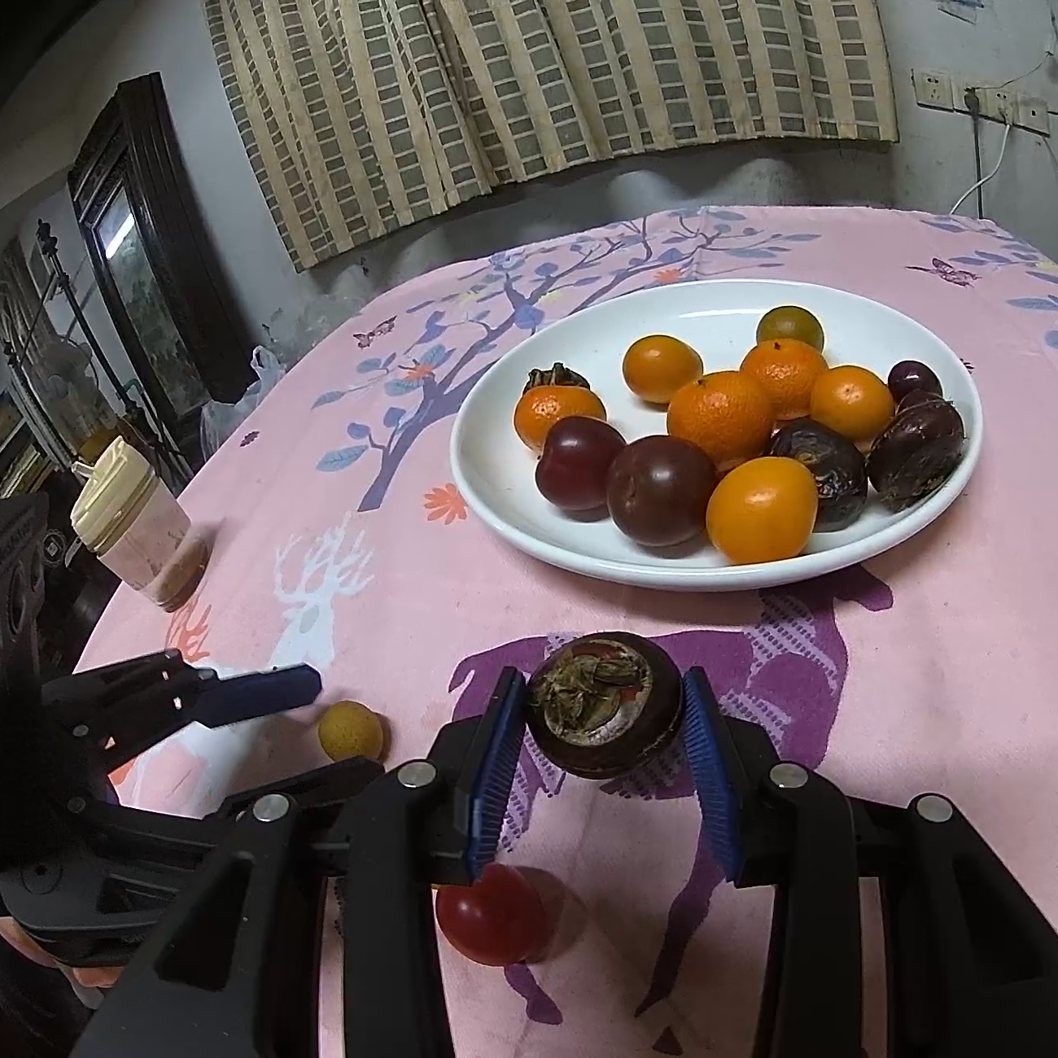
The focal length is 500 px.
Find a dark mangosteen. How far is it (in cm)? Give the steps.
Location: (606, 705)
Endpoints: (605, 633), (605, 779)
Size in pixels = 779 − 633 = 146 px
True size ≈ 3.5 cm
Depth = focal length × true size / size in pixels = 500 × 3.5 / 146 = 12.0 cm
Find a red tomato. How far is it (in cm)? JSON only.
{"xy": [492, 912], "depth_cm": 10.1}
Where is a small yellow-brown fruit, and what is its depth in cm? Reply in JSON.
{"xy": [350, 729], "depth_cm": 15.4}
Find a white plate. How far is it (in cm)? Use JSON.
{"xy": [684, 574], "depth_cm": 14.2}
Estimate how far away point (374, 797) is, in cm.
6.9
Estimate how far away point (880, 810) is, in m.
0.071
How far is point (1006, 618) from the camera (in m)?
0.133
